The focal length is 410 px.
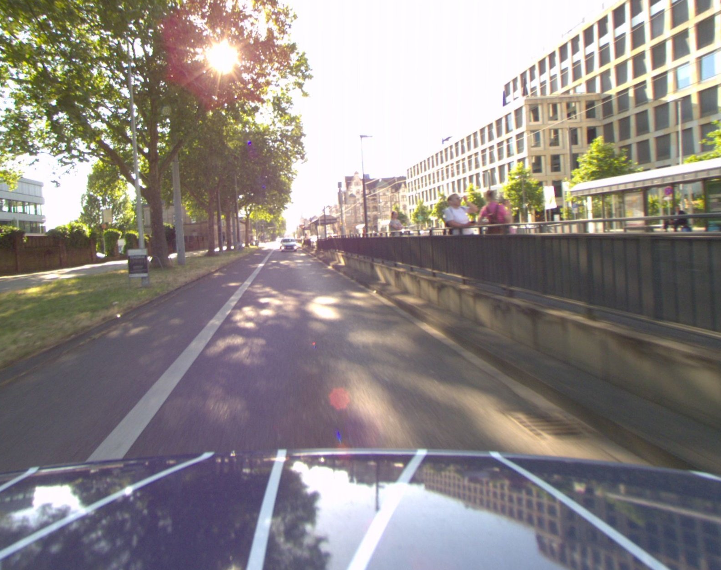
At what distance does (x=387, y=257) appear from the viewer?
1196cm

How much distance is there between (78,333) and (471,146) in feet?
273

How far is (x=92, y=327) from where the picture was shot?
22.2ft

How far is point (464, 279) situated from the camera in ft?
23.4

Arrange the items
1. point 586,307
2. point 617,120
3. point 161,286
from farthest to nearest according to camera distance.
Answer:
point 617,120, point 161,286, point 586,307

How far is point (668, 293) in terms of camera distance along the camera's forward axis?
358 cm

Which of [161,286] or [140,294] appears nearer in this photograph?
[140,294]

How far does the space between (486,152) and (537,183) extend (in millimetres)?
23407

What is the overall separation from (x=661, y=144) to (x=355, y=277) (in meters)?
58.2

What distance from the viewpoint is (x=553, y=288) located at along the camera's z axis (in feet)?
16.3

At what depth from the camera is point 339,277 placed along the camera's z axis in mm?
16309

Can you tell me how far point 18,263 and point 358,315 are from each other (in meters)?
22.4

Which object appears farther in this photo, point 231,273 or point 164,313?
point 231,273

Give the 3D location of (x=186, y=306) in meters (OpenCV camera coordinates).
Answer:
(-4.46, 0.56, 9.90)

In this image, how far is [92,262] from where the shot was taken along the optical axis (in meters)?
29.3

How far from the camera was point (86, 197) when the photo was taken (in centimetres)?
5659

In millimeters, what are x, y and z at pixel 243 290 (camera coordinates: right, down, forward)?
(-3768, 179, 12698)

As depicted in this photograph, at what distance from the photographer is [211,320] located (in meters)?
8.19

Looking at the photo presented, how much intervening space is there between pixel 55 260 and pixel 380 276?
2376 cm

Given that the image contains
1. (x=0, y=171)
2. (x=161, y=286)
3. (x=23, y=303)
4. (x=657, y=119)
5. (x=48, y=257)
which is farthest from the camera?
(x=657, y=119)

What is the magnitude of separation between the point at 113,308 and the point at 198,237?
2594 inches

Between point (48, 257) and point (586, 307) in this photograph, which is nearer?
point (586, 307)

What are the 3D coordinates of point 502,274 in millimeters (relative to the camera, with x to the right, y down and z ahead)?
(1799, -170, 5988)
